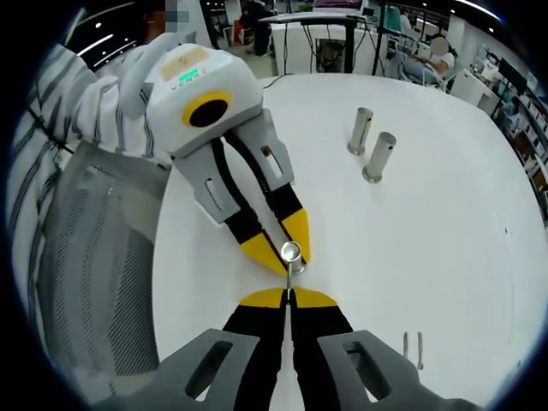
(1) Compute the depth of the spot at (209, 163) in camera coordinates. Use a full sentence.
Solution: The spot at (209, 163) sits 4.6 in from the camera.
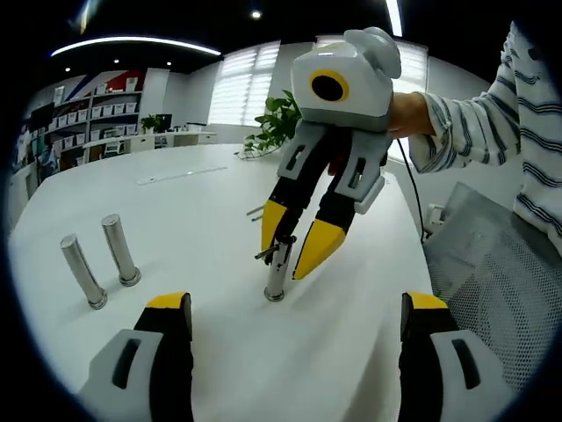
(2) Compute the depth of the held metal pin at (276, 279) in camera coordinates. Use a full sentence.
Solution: The held metal pin at (276, 279) sits 5.5 in from the camera.
